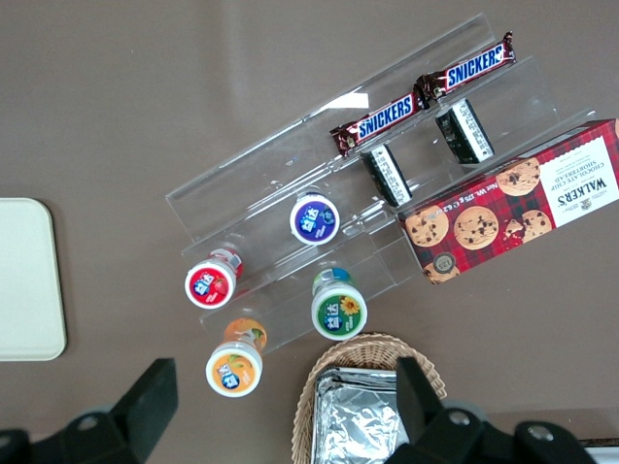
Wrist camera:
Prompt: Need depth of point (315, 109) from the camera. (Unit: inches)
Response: 21.4 inches

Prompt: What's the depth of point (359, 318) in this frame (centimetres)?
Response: 38.2 centimetres

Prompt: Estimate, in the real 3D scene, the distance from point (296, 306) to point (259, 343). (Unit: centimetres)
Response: 10.8 centimetres

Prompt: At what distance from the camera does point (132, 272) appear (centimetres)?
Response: 59.0 centimetres

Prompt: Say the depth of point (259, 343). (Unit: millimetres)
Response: 456 millimetres

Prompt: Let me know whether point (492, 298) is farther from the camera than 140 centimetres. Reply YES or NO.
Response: NO

